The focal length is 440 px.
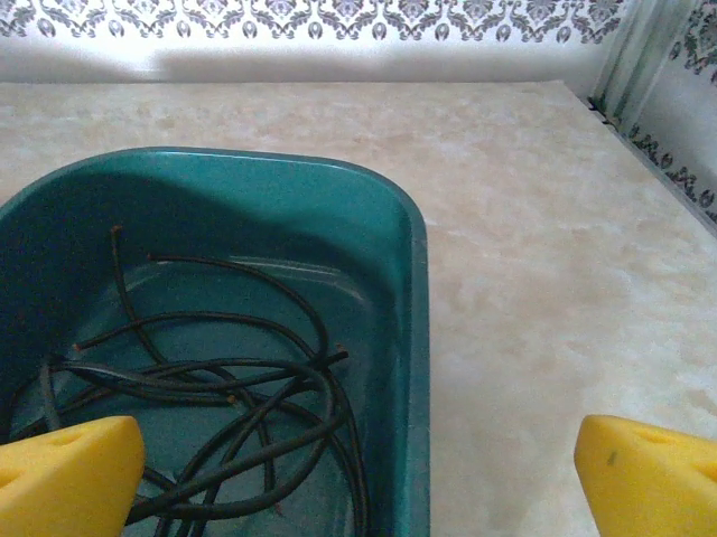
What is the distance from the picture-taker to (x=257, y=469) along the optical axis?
0.535ft

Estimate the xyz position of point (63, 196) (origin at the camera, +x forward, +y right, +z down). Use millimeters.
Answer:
(185, -125, -33)

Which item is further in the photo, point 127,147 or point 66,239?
point 127,147

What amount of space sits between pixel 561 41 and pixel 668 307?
315mm

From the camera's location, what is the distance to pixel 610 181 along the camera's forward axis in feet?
1.035

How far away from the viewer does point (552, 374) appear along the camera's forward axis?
20.0 centimetres

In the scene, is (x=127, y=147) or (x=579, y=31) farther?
(x=579, y=31)

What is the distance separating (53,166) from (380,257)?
25.9 cm

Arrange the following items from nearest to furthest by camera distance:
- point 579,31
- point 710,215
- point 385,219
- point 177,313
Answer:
point 385,219
point 177,313
point 710,215
point 579,31

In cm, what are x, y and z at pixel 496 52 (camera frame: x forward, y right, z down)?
(42.9, 13.6, -21.8)

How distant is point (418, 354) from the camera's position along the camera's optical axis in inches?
4.95

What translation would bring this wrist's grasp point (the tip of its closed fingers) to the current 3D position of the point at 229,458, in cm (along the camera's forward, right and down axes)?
(7.0, -4.9, 3.4)

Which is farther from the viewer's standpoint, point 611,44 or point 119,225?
point 611,44

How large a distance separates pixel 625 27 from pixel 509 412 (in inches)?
16.58

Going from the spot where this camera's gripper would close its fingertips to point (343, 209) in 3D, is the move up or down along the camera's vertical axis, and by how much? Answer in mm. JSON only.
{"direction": "up", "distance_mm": 64}

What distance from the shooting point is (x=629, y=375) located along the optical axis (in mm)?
200

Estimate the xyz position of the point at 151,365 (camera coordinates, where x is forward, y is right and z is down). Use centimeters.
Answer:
(19.1, -9.0, 4.0)

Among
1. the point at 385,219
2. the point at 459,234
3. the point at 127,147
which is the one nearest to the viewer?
the point at 385,219

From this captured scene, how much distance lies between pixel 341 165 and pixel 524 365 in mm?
123

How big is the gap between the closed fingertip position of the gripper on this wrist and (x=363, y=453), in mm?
77

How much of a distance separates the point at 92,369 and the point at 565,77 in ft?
1.601

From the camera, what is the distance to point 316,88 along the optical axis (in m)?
0.411

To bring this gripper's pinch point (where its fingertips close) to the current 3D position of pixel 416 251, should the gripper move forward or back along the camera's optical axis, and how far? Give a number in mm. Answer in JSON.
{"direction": "forward", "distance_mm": 63}

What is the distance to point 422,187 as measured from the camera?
0.992 ft

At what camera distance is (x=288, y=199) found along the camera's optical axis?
201mm

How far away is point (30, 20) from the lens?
38.3 cm
